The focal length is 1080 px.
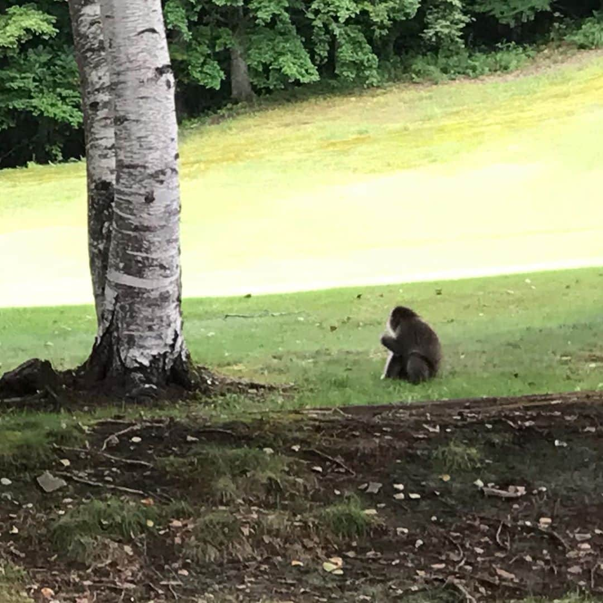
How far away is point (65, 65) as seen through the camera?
1503 inches

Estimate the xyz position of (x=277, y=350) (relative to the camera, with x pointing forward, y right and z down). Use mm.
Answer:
(11828, -265, 536)

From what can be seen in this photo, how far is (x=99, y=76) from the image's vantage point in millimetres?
8266

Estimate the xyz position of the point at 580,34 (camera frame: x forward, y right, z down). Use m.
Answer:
(41.50, 10.68, -10.20)

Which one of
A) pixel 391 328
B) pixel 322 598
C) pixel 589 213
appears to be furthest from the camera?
pixel 589 213

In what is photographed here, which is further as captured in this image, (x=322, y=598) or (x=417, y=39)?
(x=417, y=39)

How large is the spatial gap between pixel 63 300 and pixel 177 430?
12955 mm

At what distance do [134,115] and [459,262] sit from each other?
1467cm

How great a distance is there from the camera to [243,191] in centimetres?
3019

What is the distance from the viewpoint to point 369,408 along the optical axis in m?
7.06

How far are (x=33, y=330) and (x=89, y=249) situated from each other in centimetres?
644

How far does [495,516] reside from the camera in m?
5.32

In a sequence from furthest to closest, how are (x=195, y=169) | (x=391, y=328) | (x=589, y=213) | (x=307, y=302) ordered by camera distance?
(x=195, y=169), (x=589, y=213), (x=307, y=302), (x=391, y=328)

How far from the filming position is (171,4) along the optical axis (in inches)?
1484

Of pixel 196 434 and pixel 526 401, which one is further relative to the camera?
pixel 526 401

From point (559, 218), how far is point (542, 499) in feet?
68.8

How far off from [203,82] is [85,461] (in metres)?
34.8

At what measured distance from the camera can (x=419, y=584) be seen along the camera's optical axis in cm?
461

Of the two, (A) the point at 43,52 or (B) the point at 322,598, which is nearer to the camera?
(B) the point at 322,598

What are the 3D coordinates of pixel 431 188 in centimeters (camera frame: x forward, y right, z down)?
(2903, 349, -304)

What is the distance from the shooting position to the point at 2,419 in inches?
256

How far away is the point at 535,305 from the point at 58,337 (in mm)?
6391

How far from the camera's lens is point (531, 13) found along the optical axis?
42.7 metres
